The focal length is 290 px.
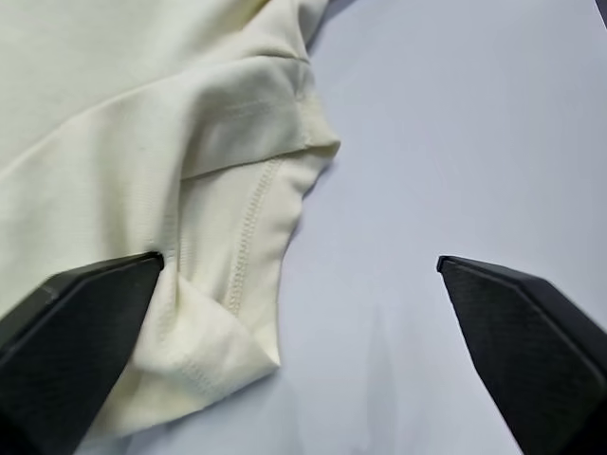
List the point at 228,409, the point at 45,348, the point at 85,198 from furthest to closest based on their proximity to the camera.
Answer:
the point at 228,409
the point at 85,198
the point at 45,348

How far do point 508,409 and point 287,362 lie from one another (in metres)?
0.089

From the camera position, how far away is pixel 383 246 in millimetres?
155

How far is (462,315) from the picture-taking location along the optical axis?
8.6cm

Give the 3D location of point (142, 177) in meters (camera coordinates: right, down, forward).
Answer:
(-0.051, -0.021, 0.093)

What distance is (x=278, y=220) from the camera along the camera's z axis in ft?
0.466

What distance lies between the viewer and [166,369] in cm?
8.9

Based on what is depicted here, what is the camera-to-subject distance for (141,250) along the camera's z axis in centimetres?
9.7

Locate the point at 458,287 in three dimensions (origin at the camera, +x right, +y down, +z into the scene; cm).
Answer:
(4.8, 1.4, 8.9)

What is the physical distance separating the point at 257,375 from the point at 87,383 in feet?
0.187

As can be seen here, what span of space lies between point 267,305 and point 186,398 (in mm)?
50

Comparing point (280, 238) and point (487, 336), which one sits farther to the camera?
point (280, 238)

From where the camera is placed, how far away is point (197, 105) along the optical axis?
0.098 metres

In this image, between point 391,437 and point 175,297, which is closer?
point 175,297

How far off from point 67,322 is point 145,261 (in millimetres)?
30

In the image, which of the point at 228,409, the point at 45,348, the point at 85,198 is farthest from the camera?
the point at 228,409

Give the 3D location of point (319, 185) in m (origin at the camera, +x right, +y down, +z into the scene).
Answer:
(0.009, -0.033, 0.163)

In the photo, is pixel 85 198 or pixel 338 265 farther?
pixel 338 265

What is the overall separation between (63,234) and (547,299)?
131 millimetres

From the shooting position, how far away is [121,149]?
94 mm

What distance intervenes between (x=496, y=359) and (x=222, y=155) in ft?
0.379

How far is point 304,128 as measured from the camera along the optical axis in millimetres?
141

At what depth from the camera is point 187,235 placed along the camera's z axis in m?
0.114
